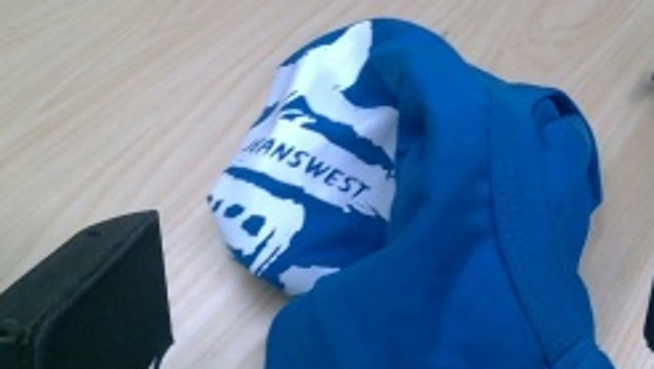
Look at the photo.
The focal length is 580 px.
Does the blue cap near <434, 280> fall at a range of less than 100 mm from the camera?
no
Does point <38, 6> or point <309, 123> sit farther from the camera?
point <38, 6>
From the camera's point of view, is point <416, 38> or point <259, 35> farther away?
point <259, 35>
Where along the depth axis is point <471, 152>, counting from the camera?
163 mm
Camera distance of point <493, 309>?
156 mm
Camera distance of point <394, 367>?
154 mm
